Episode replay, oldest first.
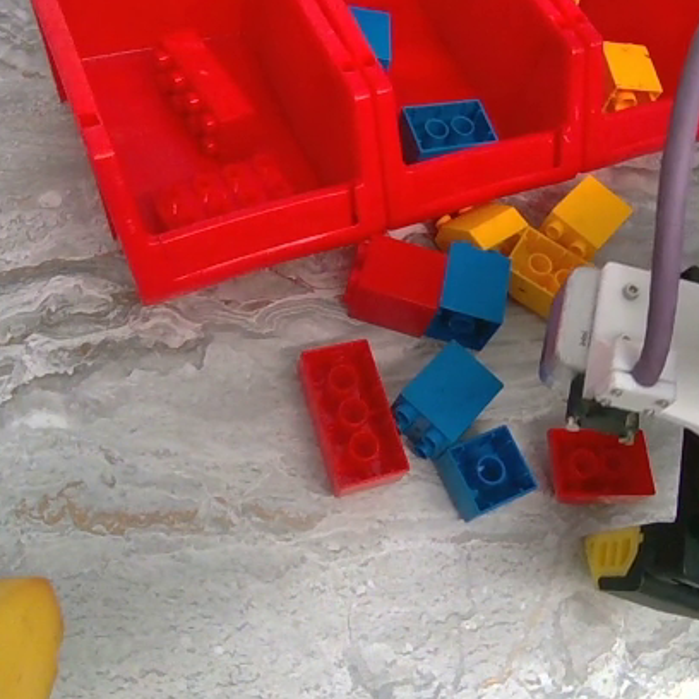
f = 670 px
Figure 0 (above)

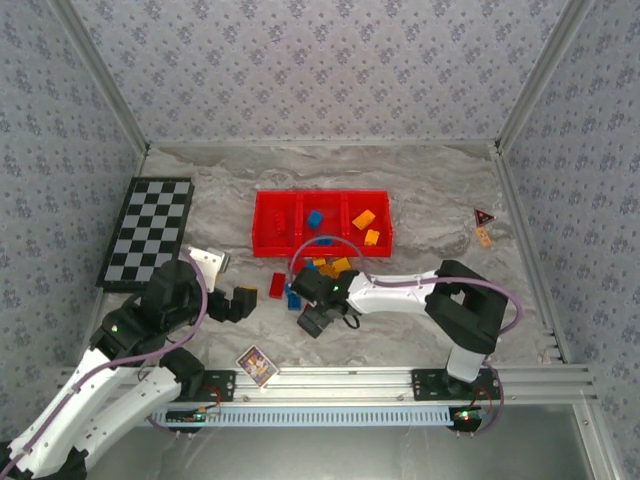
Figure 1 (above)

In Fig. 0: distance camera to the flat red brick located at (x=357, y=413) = 12 in
